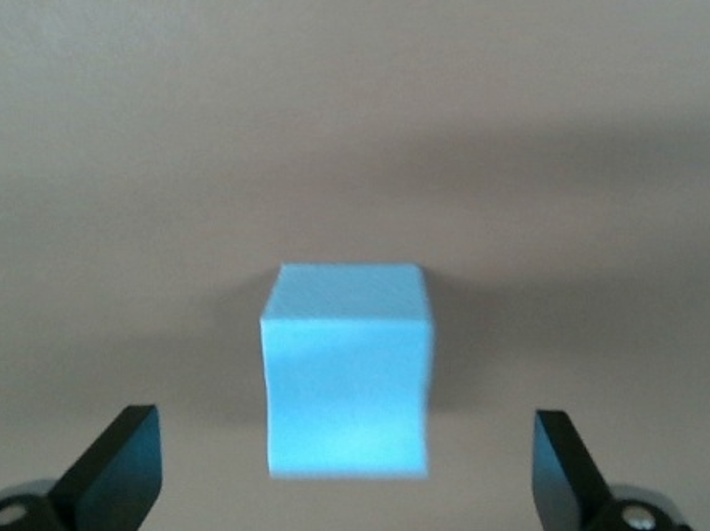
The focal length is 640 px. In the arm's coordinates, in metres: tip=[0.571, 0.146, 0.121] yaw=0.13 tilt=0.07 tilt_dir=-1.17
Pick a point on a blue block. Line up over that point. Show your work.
Blue block: at (347, 368)
Spot straight below the gripper: (359, 338)
Error right in the image ≈ -0.004 m
Error up in the image ≈ -0.011 m
Image right, in the arm's axes = (cos(yaw), sin(yaw)) = (cos(0.13), sin(0.13)) = (0.992, 0.130)
Image up, in the arm's axes = (-sin(yaw), cos(yaw)) = (-0.130, 0.992)
Move = error right * image right + error up * image up = -0.004 * (0.992, 0.130) + (-0.011) * (-0.130, 0.992) = (-0.003, -0.011) m
New position = tip + move = (0.571, 0.146) + (-0.003, -0.011) = (0.568, 0.135) m
Distance to move = sqrt((-0.003)^2 + (-0.011)^2) = 0.011 m
Lined up already (within 0.02 m)? 0.011 < 0.02, so yes
